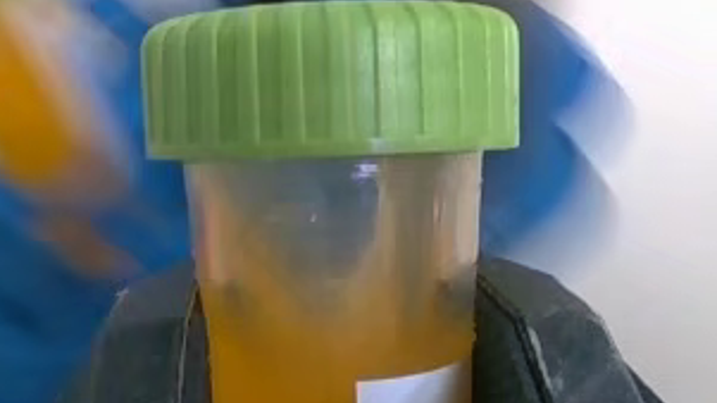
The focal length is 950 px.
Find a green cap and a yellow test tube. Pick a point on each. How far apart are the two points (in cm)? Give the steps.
Green cap: at (341, 77), depth ≈ 7.3 cm
Yellow test tube: at (329, 129), depth ≈ 7.3 cm
Difference across the image ≈ 0.4 cm
Depth difference = 7.3 - 7.3 = 0.0 cm
Total distance = √(difference across the image² + depth difference²) = √(0.4² + 0.0²) = 0.4 cm
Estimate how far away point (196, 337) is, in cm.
8.2
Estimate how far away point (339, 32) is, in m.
0.072
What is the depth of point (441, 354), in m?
0.080
